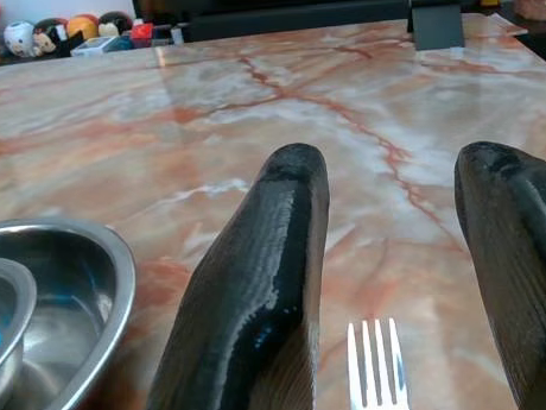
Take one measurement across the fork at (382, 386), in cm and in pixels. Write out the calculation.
Physical size ≈ 2.2 cm
Opposite edges: (349, 389), (405, 384)
Size in pixels = √((405 − 349)² + (389 − 384)²) = 56 px
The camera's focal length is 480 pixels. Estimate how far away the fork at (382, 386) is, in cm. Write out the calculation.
Distance from the camera = focal length × physical size ÷ size in pixels = 480 × 2.2 ÷ 56 = 18.9 cm
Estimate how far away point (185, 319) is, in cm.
6.1
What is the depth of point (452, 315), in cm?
23.0
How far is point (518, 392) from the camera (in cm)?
7.7
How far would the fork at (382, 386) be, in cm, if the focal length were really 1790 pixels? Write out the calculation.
Distance from the camera = focal length × physical size ÷ size in pixels = 1790 × 2.2 ÷ 56 = 70.3 cm
